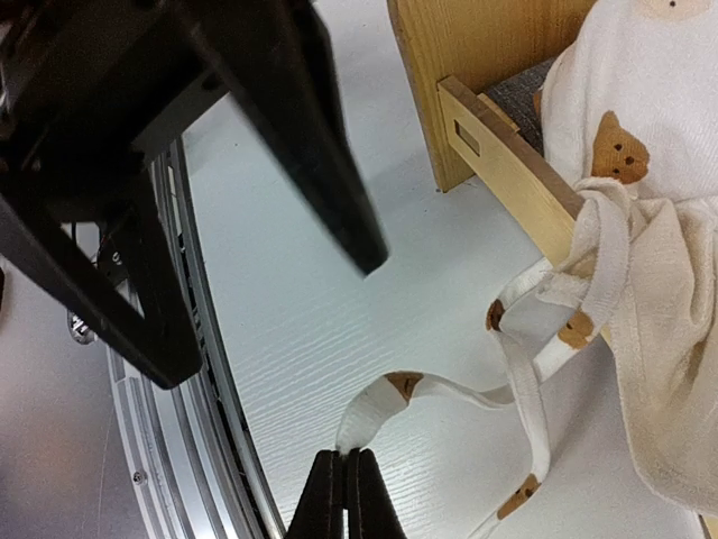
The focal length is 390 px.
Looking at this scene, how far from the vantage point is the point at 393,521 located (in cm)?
6.2

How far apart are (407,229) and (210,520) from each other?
0.825 feet

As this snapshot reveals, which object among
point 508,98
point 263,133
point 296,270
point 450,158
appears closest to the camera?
point 263,133

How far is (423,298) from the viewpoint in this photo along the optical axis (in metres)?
0.24

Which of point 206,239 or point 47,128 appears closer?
point 47,128

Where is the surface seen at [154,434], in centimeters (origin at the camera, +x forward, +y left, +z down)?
(25.7, 15.4, 12.8)

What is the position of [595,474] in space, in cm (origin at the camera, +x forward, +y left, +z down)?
(17.1, -14.2, 11.8)

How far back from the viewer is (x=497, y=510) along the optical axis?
0.601 ft

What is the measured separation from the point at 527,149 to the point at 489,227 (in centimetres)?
10.3

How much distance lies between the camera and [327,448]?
0.23 metres

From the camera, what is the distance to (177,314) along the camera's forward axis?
0.336 ft

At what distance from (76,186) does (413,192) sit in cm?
22.6

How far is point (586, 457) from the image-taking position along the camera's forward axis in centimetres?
17.7

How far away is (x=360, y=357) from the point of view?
9.61 inches

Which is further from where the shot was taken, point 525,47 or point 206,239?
point 206,239

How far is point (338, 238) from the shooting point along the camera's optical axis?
2.92 inches

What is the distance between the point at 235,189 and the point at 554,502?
34.4 centimetres

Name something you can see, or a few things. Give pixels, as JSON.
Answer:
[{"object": "cushion tie", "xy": [449, 391]}]
